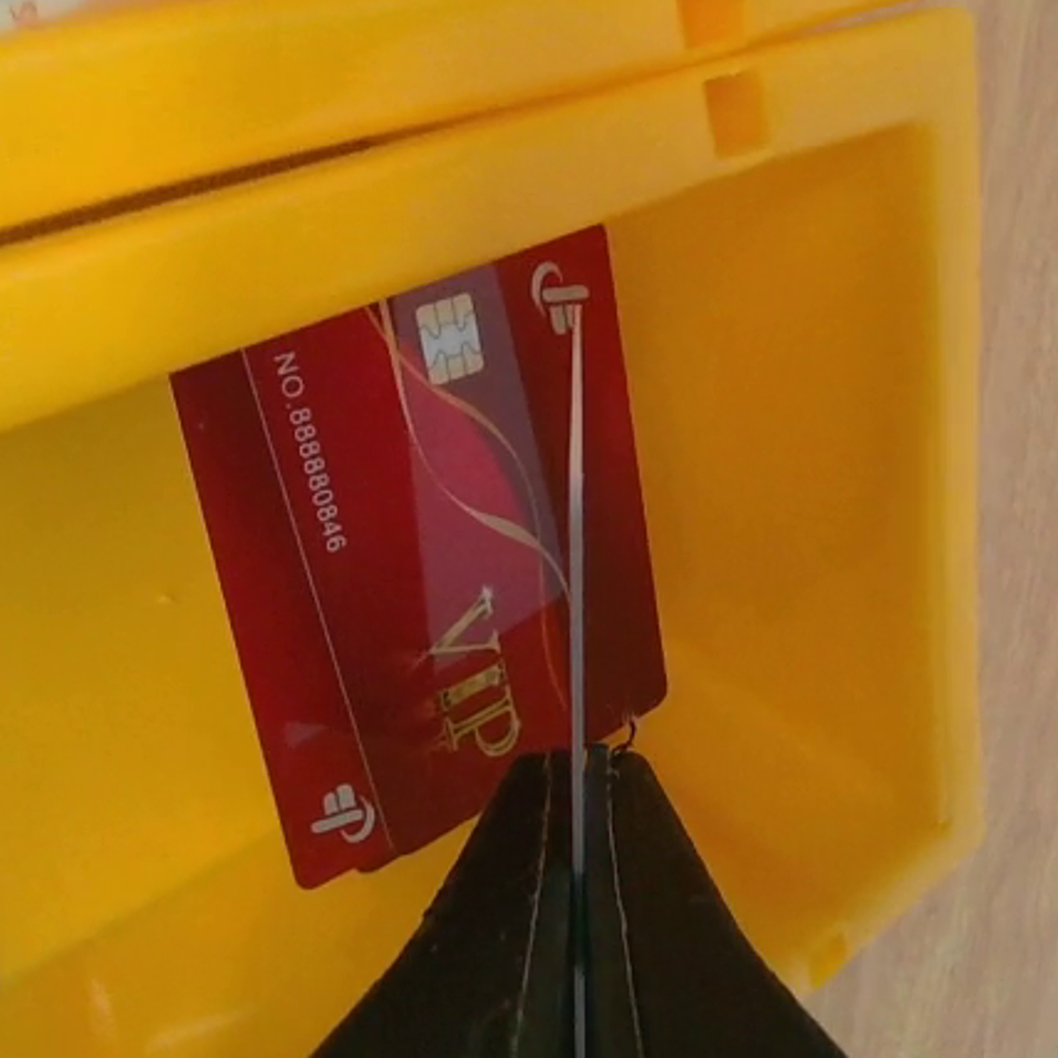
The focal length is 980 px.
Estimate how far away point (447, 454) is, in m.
0.129
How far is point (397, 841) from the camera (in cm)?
14.3
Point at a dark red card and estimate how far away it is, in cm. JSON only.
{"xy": [375, 452], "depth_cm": 12.3}
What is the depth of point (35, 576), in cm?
13.3
